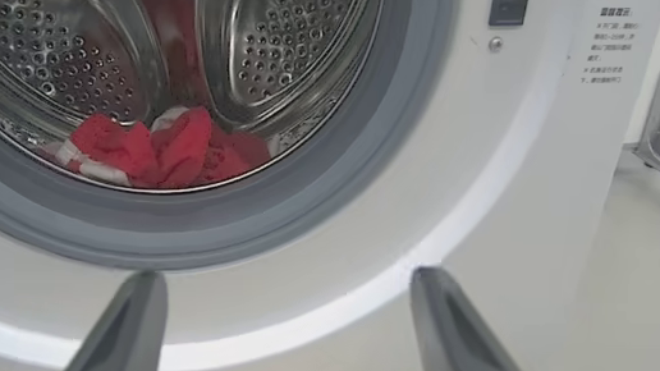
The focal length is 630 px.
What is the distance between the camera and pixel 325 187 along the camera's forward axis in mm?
405

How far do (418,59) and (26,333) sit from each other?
12.23 inches

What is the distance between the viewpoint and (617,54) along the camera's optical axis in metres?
0.39

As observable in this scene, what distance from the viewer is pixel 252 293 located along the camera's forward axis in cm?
43.3

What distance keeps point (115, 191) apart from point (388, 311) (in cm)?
20.8

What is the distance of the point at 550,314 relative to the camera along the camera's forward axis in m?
0.48

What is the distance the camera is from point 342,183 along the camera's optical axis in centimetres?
40.7

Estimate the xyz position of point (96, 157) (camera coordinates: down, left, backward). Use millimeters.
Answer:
(-18, 151, -396)

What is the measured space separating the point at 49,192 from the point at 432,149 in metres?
0.24

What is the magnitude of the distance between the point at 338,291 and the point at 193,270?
10.3cm

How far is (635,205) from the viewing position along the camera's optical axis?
1.17 meters

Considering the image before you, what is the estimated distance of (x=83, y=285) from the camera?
40.2cm

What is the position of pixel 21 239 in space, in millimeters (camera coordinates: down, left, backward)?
(34, 194, -378)

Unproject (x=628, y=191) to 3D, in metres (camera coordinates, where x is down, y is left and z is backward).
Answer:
(0.013, -0.550, -1.191)

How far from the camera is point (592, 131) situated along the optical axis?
409 mm

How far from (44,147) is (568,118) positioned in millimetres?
327

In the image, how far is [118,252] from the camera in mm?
398

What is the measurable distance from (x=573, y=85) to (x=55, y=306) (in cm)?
35.8
